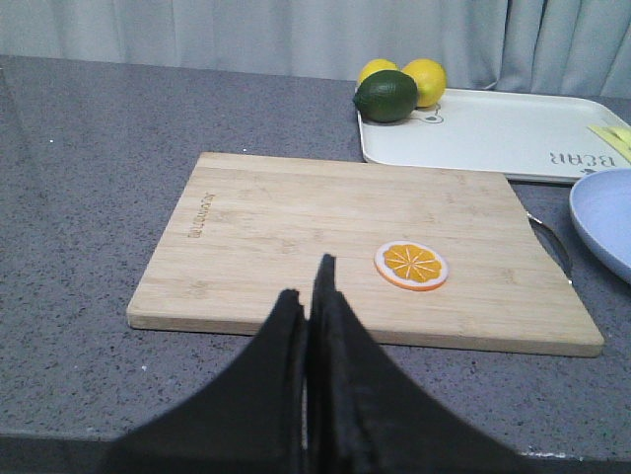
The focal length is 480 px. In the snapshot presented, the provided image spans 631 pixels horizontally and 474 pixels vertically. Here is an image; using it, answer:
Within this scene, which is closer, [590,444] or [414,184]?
[590,444]

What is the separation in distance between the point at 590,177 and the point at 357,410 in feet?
1.704

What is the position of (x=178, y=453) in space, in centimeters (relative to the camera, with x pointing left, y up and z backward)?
(1.5, -2.6, -5.4)

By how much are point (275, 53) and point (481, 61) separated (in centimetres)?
33.5

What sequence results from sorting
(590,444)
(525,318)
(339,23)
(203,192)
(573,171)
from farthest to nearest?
(339,23) > (573,171) > (203,192) > (525,318) > (590,444)

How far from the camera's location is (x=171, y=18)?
2.479 feet

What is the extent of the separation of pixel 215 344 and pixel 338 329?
25.7 cm

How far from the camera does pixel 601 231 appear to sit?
46.6cm

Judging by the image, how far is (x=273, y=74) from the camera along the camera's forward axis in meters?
0.805

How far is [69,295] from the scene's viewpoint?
0.360m

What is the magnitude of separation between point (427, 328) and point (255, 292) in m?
0.124

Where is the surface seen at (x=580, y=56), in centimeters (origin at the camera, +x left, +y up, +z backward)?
(-42.3, 25.3, -78.1)

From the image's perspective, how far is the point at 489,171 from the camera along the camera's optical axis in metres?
0.530

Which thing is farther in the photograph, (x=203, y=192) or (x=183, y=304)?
(x=203, y=192)

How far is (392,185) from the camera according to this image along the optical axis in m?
0.492

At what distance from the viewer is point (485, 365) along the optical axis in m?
0.331

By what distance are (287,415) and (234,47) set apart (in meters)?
0.780

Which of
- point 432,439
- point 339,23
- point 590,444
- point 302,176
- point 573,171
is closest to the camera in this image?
point 432,439

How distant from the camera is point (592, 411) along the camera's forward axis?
30.7 centimetres

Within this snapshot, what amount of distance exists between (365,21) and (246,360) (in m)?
0.752

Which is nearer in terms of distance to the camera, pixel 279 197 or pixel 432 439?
pixel 432 439

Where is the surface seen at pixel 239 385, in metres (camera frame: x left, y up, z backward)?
(0.012, -0.026, -0.075)

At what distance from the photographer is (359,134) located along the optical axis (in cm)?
62.7
